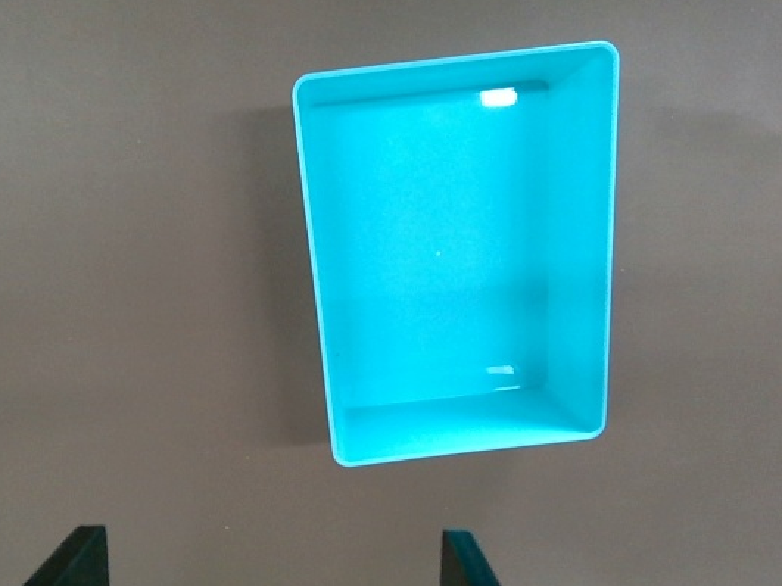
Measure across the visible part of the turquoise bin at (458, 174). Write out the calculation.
Actual size ≈ 25.9 cm
Edge pixels: (313, 271), (612, 238)
Size in the image = sqrt((612 - 313)^2 + (271 - 238)^2) = 301 px
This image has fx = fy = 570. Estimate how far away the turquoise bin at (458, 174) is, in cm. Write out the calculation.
Depth = focal length * actual size / size in the image = 570 * 25.9 / 301 = 49.0 cm
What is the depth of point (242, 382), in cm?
58.1
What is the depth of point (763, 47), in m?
0.505
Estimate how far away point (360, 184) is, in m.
0.531
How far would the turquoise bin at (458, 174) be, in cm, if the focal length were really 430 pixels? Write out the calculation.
Depth = focal length * actual size / size in the image = 430 * 25.9 / 301 = 37.0 cm
